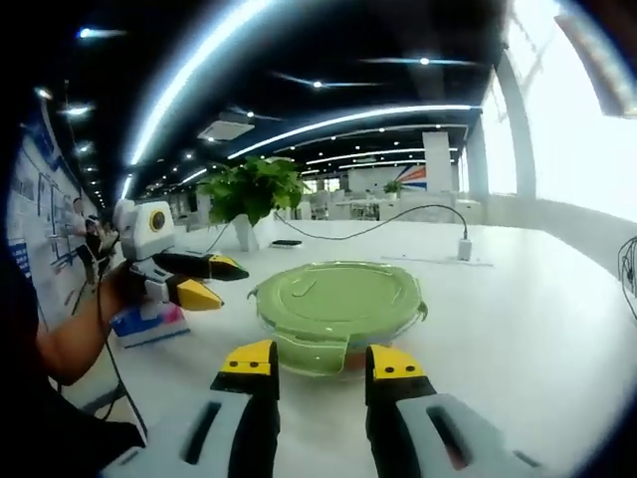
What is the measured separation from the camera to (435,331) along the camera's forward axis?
0.726 feet

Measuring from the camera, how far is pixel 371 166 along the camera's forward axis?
5.758 meters

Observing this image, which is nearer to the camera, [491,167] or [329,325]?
[329,325]

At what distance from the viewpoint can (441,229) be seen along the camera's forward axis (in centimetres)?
81.2

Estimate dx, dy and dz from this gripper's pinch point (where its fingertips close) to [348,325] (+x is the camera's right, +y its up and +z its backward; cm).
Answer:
(0.2, -0.3, -1.8)

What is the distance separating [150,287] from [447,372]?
0.311m

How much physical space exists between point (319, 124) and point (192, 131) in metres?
2.922

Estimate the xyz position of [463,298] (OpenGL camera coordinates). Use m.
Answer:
(0.214, -0.085, -0.282)

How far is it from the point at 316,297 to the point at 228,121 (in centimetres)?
448.7

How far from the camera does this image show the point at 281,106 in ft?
11.236

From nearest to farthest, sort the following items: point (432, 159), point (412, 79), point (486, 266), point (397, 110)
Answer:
1. point (486, 266)
2. point (412, 79)
3. point (397, 110)
4. point (432, 159)

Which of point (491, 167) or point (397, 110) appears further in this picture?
point (397, 110)

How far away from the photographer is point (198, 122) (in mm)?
3203

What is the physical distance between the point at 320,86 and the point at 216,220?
11.755 feet

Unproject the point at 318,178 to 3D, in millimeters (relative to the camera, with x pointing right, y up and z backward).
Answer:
(-318, 1944, -5930)

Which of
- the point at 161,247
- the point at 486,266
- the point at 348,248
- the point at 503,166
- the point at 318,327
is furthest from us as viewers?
the point at 503,166

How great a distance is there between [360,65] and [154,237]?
3590 mm

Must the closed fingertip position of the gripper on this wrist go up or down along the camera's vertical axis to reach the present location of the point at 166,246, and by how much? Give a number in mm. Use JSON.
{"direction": "up", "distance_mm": 54}

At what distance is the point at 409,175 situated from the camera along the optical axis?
5504 millimetres

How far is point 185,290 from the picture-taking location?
163 mm

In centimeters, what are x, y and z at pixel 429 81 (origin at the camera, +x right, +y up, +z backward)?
(174.1, 287.6, -253.5)

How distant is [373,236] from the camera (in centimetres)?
77.8

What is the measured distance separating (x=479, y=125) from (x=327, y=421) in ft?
17.860

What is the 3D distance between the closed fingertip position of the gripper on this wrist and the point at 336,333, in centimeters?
1.1

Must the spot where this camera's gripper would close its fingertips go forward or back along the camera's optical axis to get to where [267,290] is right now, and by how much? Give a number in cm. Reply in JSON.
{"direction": "forward", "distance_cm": 7.9}

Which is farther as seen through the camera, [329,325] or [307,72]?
[307,72]

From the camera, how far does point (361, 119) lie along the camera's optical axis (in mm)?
4194
